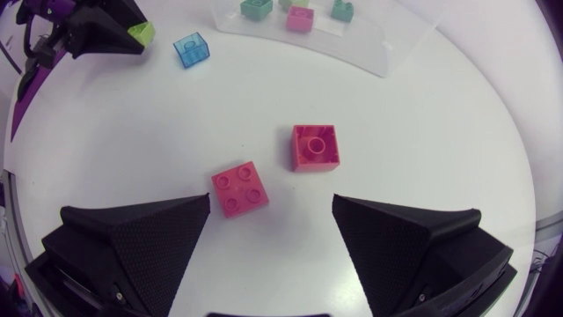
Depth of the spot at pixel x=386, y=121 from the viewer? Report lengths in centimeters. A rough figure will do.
~18 centimeters
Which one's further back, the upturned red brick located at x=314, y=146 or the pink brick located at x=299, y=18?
the pink brick
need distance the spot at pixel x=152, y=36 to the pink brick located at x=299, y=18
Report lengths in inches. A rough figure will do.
~6 inches
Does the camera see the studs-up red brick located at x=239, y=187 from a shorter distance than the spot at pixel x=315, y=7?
yep
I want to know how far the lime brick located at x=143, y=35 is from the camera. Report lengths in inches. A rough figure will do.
~6 inches
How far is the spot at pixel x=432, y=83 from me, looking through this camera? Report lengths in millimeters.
~213 millimeters
